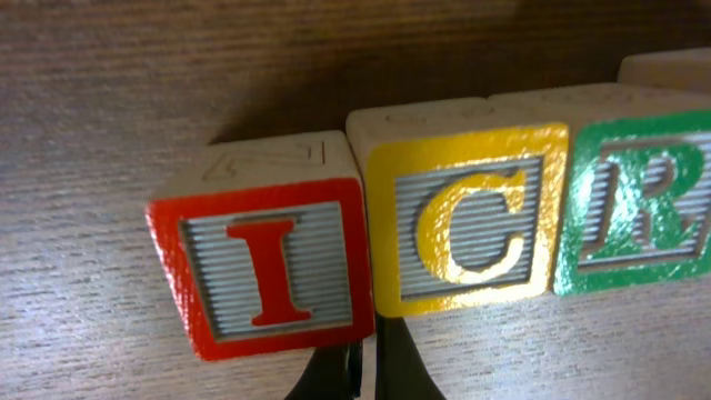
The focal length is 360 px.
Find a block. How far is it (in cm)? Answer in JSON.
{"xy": [256, 217], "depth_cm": 5.1}
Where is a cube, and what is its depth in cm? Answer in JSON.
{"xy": [636, 242], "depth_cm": 5.9}
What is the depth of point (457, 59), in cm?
7.4
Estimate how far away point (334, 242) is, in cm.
5.4
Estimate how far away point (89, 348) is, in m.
0.09
